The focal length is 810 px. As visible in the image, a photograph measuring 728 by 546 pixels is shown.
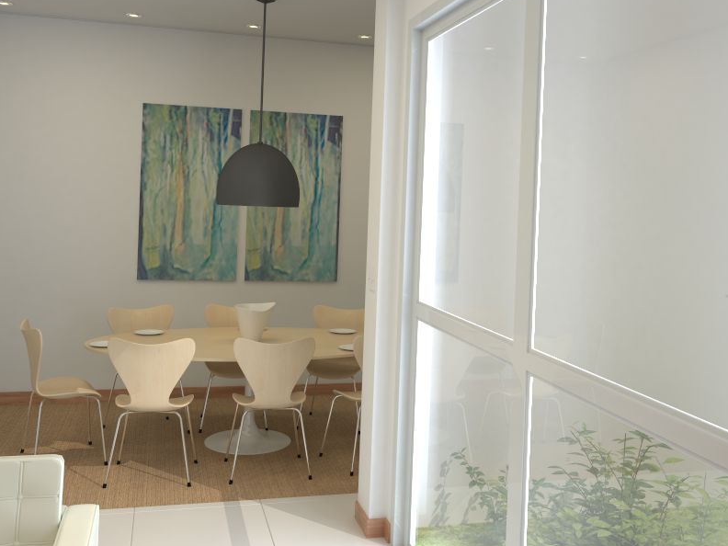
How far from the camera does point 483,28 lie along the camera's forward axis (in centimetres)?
328

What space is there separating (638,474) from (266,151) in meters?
4.03

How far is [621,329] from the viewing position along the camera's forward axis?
228 cm

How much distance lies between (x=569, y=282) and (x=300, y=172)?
492 cm

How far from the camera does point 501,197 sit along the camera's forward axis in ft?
10.2

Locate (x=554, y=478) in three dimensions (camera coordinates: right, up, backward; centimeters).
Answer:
(62, -66, -268)

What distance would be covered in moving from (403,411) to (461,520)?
0.82 m

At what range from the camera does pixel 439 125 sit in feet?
12.5

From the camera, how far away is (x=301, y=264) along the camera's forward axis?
7.34 metres

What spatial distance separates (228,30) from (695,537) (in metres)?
6.00

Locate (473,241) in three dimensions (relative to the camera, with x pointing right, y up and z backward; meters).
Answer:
(0.46, 0.13, -3.38)

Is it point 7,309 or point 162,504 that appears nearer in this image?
point 162,504

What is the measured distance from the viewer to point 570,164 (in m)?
2.57

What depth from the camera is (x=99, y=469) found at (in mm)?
5381

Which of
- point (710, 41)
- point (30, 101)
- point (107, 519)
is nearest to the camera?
point (710, 41)

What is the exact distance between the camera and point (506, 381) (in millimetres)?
3063

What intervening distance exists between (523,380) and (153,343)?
3541 millimetres

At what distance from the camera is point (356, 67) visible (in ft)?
24.0

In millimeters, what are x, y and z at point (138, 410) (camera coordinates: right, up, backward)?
(-1366, -827, -5079)

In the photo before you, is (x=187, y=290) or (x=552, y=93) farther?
(x=187, y=290)

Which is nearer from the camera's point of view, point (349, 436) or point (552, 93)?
point (552, 93)

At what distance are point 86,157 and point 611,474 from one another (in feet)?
18.5

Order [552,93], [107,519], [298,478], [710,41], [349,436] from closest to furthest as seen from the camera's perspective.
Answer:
1. [710,41]
2. [552,93]
3. [107,519]
4. [298,478]
5. [349,436]
